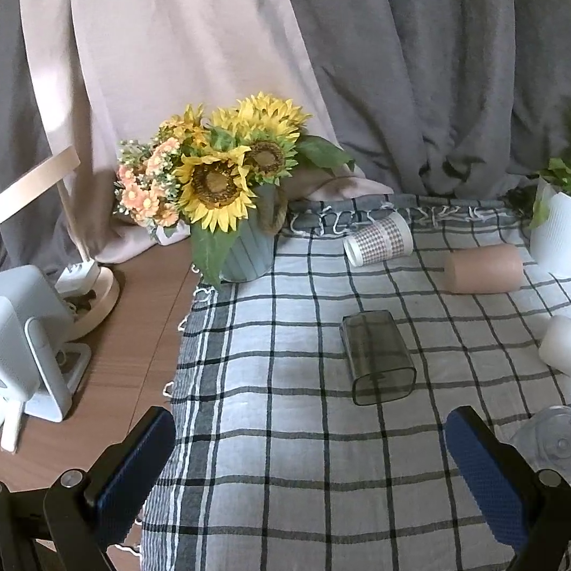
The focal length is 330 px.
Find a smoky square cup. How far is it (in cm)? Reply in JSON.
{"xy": [378, 359], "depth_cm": 32.1}
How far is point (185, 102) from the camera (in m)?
0.420
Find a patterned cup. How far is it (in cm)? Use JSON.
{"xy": [378, 243], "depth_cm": 47.8}
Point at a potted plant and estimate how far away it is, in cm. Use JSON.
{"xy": [569, 224], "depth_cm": 38.2}
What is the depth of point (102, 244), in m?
0.614
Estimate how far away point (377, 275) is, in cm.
49.3
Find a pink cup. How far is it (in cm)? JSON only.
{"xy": [483, 268], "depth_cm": 41.1}
